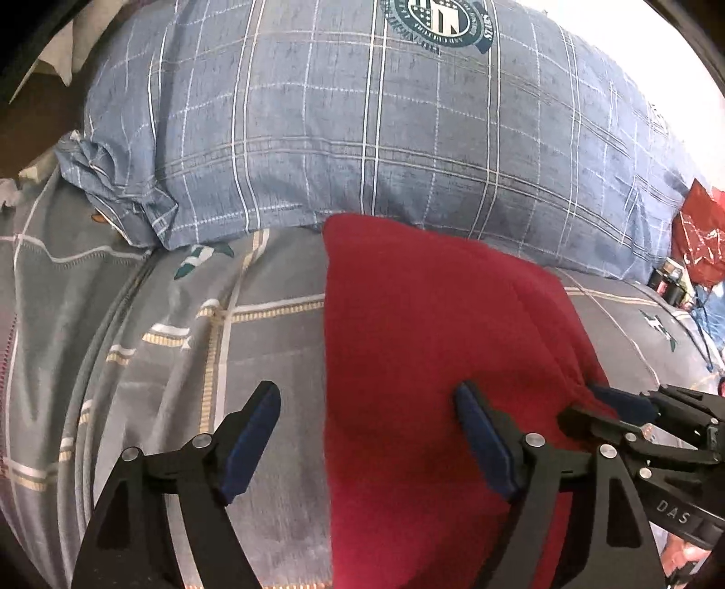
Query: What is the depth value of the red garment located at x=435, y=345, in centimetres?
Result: 12.8 centimeters
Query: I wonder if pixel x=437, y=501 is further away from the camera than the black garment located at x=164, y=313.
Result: can't see any black garment
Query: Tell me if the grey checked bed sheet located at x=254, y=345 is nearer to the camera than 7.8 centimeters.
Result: no
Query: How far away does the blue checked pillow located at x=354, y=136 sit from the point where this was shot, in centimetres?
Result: 26.7 centimeters
